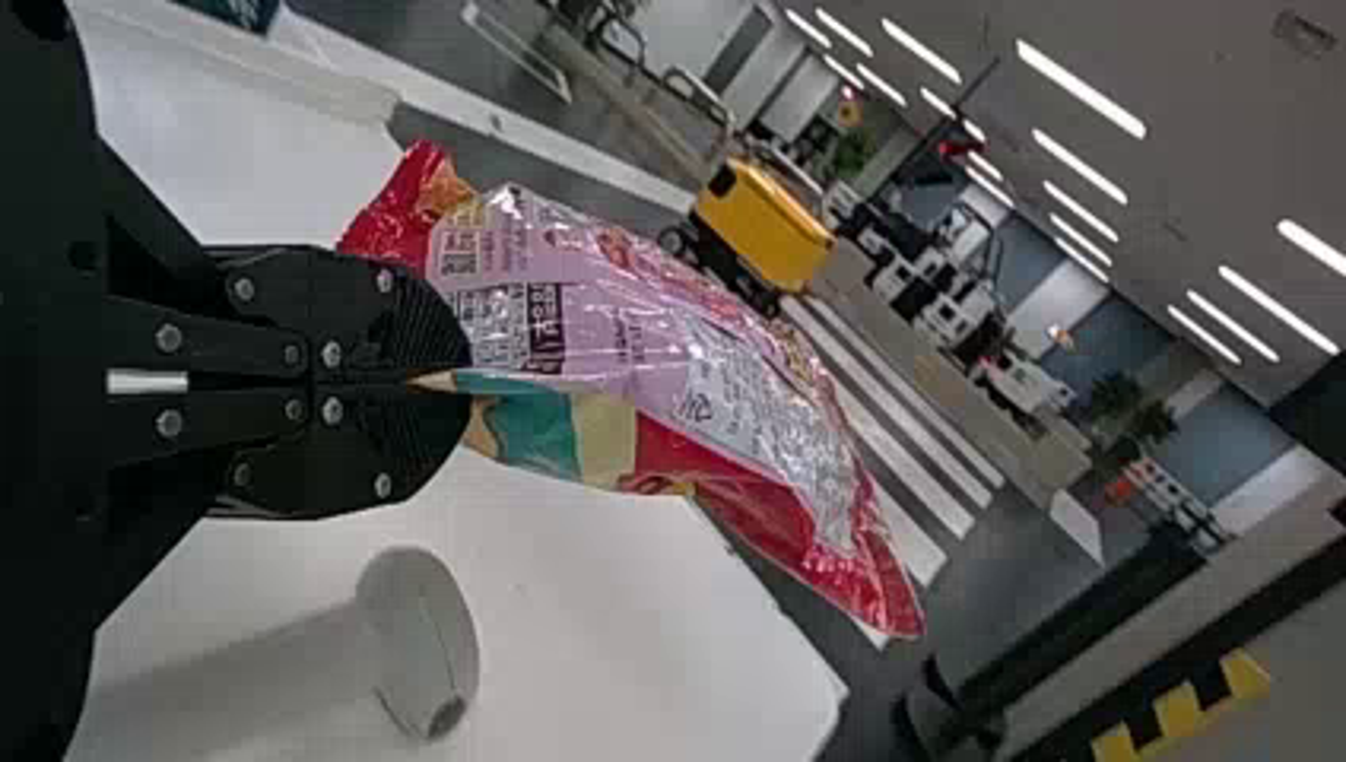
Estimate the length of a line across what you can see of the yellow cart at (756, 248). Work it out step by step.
True size ≈ 79.0 cm
Opposite edges: (699, 196), (802, 290)
Size in pixels = √((802 - 699)² + (290 - 196)²) = 139 px
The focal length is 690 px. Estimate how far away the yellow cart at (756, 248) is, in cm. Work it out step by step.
Depth = focal length · true size / size in pixels = 690 · 79.0 / 139 = 392.2 cm
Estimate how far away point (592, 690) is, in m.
0.37
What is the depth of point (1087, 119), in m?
5.94
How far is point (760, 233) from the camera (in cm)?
381.2
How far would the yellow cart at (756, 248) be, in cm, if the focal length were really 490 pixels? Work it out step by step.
Depth = focal length · true size / size in pixels = 490 · 79.0 / 139 = 278.5 cm
